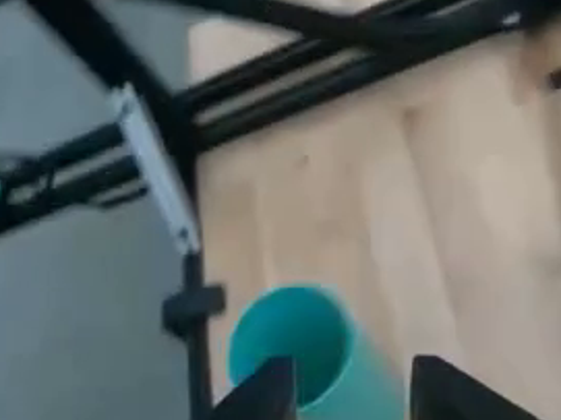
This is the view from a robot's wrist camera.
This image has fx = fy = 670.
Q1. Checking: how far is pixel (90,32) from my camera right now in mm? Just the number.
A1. 540

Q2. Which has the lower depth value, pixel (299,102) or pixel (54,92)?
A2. pixel (299,102)

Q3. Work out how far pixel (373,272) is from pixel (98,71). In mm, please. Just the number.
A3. 280

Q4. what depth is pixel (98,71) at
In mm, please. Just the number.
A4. 569

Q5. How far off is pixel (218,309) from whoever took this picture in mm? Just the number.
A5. 553

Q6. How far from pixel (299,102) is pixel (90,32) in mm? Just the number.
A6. 192

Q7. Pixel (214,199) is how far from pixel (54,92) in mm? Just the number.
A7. 1827

